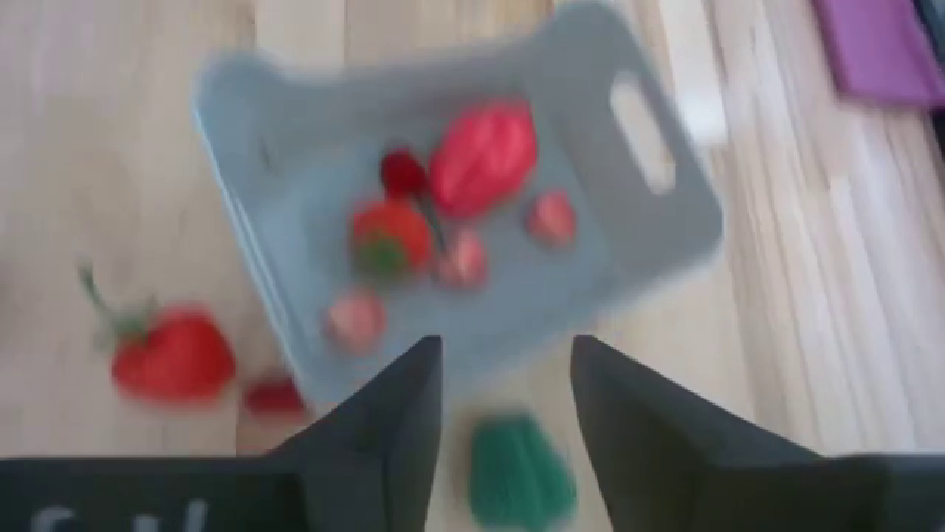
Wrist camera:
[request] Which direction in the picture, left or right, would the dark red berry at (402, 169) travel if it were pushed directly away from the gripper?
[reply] Left.
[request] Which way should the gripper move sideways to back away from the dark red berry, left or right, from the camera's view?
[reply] Right.
